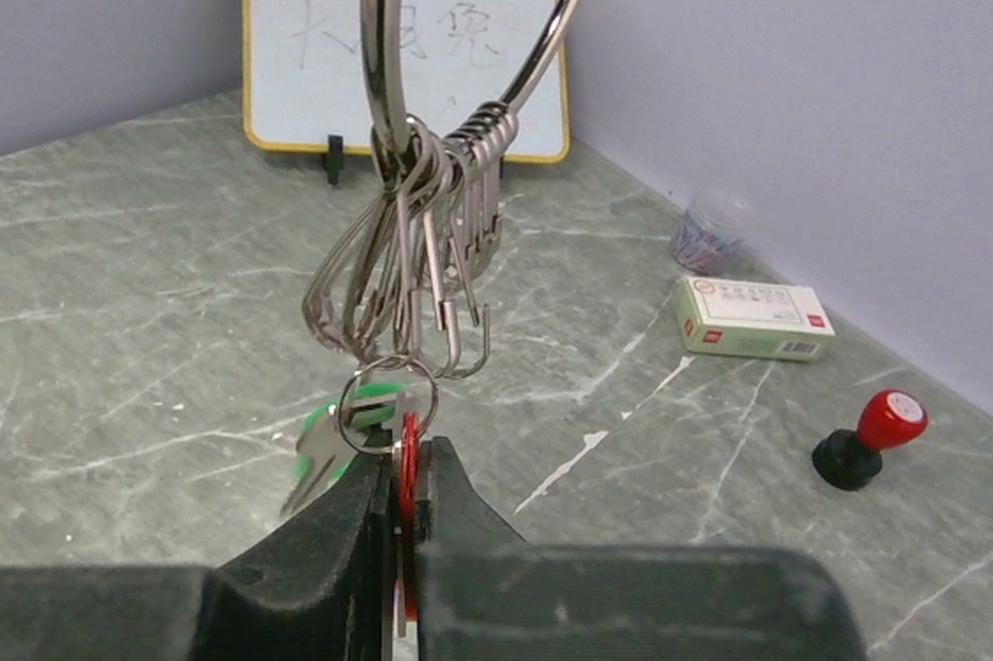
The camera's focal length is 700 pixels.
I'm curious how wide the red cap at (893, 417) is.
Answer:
The red cap at (893, 417) measures 4.1 centimetres across.
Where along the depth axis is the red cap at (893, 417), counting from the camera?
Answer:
The distance between the camera and the red cap at (893, 417) comes out to 44.4 centimetres.
